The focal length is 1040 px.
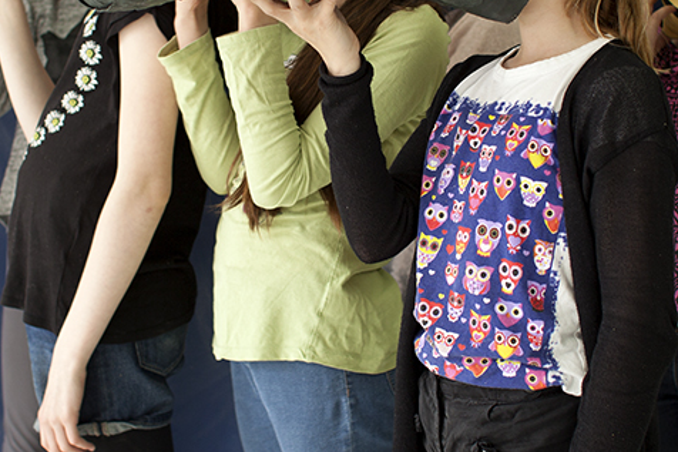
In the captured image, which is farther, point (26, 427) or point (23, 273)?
point (26, 427)

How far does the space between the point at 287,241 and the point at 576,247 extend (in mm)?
404

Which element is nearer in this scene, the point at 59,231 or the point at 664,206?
the point at 664,206

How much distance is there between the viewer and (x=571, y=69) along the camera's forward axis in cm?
102

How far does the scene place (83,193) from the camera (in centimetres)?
135

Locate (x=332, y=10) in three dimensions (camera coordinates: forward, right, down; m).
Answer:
(1.02, -0.01, -0.22)

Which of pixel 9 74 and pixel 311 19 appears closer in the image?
pixel 311 19

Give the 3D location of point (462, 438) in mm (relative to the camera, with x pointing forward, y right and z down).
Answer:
(1052, 121, 208)

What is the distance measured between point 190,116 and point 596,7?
1.61 feet

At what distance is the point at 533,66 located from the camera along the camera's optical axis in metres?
1.07

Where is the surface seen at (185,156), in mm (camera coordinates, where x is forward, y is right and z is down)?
(1375, -205, -94)

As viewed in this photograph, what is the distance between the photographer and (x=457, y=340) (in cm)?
105

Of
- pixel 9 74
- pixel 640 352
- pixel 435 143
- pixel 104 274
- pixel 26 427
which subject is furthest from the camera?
pixel 26 427

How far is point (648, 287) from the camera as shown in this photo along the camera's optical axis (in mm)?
946

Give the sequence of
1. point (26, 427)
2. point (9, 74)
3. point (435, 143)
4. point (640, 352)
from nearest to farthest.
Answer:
point (640, 352)
point (435, 143)
point (9, 74)
point (26, 427)

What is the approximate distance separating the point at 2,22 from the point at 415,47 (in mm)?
668

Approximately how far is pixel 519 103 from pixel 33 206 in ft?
2.24

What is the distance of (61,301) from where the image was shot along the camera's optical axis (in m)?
1.38

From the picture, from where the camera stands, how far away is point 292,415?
4.15 feet

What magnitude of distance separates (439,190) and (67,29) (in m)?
0.98

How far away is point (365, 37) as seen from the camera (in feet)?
4.10

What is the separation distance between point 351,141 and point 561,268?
0.26m

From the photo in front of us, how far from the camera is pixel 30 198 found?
1381 mm
